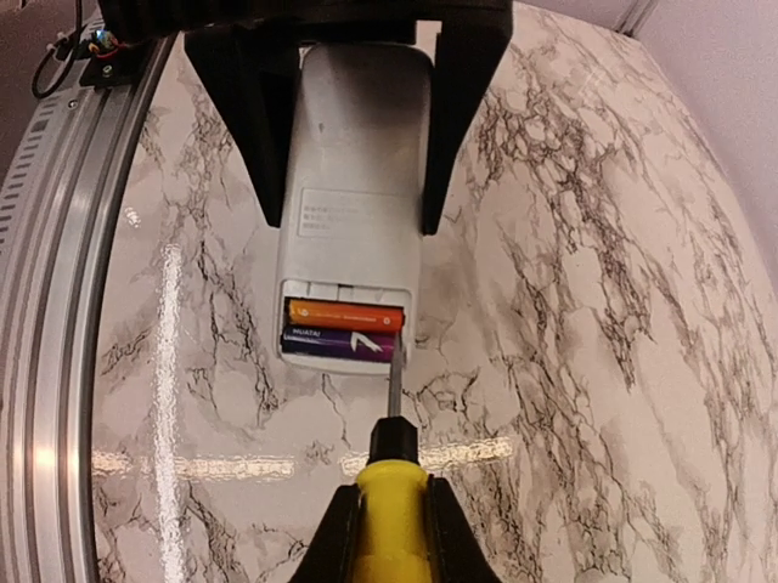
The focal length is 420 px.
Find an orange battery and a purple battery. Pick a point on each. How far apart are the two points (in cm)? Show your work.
Orange battery: pixel (306, 312), depth ≈ 15.4 cm
Purple battery: pixel (371, 346), depth ≈ 15.5 cm
Gap across the image ≈ 2.7 cm
Depth gap = 15.5 - 15.4 = 0.1 cm
Total distance = sqrt(gap across the image^2 + depth gap^2) = sqrt(2.7^2 + 0.1^2) = 2.7 cm
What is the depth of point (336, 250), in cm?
14.9
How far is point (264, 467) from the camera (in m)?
0.224
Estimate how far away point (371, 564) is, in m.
0.070
